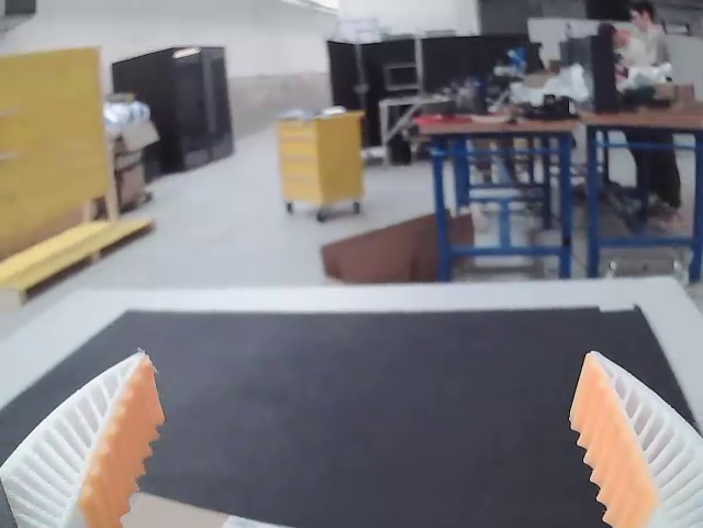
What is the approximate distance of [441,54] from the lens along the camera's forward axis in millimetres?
6397

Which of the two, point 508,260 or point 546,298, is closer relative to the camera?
point 546,298

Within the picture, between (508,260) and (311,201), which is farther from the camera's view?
(311,201)

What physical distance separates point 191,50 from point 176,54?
310 mm

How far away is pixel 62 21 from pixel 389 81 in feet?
13.158

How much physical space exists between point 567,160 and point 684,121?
71.0 centimetres

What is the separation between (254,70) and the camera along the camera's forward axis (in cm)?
744.5

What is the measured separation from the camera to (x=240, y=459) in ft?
2.169

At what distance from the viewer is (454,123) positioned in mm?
2798

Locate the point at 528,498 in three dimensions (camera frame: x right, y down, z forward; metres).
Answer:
(0.169, 0.221, 0.546)

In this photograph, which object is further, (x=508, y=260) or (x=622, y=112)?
(x=508, y=260)

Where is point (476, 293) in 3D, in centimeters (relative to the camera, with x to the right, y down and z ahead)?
(21.9, 3.0, 112.8)

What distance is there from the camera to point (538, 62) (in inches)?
167.29

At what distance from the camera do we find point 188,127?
6672mm

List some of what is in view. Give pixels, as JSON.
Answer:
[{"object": "box", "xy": [188, 515]}]

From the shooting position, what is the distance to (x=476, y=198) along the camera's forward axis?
13.381 feet

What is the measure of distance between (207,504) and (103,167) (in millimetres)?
4735

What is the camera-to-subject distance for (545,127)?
2705 mm
